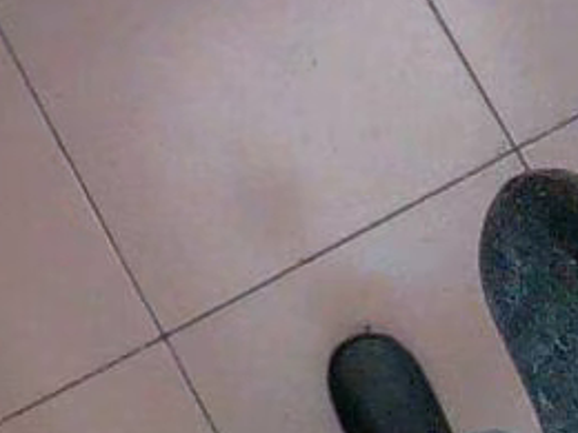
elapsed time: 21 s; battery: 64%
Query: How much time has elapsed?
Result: The elapsed time is 21 seconds.
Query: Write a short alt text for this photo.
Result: Two dark, rounded shapes reach in from the lower right over a floor of large square tiles.
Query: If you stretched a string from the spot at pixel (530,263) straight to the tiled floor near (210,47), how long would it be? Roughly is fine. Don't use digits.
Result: twenty-three inches
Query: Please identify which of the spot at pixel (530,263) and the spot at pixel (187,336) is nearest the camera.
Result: the spot at pixel (530,263)
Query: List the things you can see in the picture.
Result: floor tiles, dark grout lines, two dark rounded objects
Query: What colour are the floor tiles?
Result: The tiles are a pale pinkish beige.
